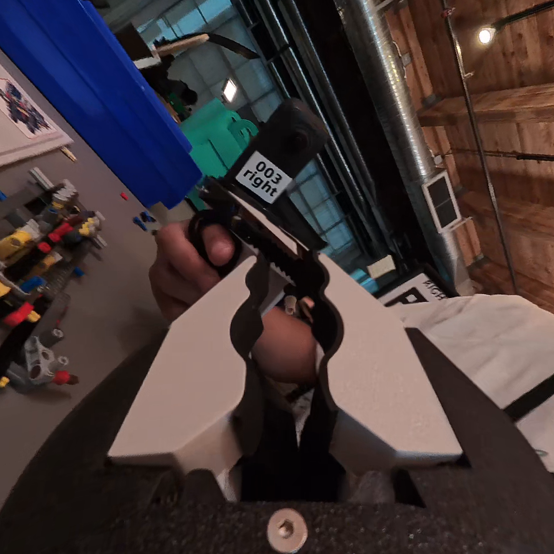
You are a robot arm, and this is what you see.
[request] Measure point (499, 183) to point (255, 299), straight line.
(A) 2.440 meters
(B) 3.445 meters
(C) 4.863 meters
(D) 1.728 meters
[reply] (C) 4.863 meters
[request] Could you work out the distance between point (182, 286) and point (401, 51)?
(A) 3.266 meters
(B) 2.216 meters
(C) 7.094 meters
(D) 4.813 meters
[reply] (D) 4.813 meters
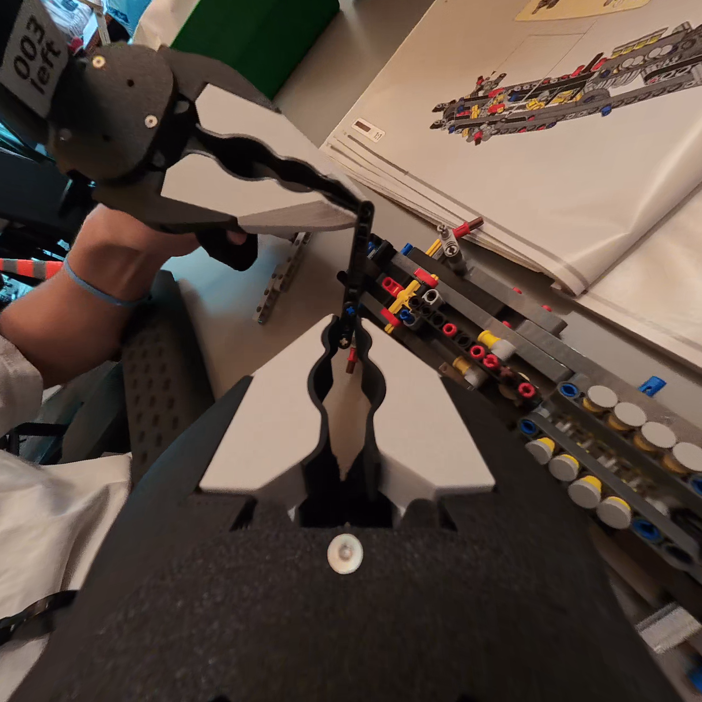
[request] Measure point (63, 374) to point (576, 380), straight line.
(A) 0.505 meters
(B) 0.246 meters
[reply] (A) 0.505 meters
[request] Could you work out the distance between point (653, 129) and point (393, 144)?
(A) 0.159 meters
(B) 0.285 meters
[reply] (A) 0.159 meters
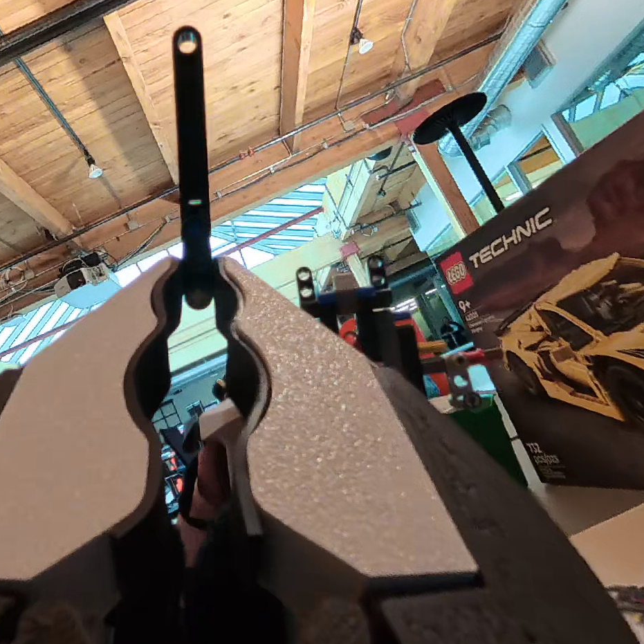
[request] Measure point (17, 515) to point (0, 93), straight line.
(A) 4.115 meters
(B) 7.539 meters
(C) 2.247 meters
(D) 13.810 meters
[reply] (A) 4.115 meters
[request] Could you work out the distance between point (633, 264) and point (192, 265)?
(A) 0.632 meters
(B) 0.407 meters
(C) 0.981 meters
(D) 0.262 meters
[reply] (B) 0.407 meters
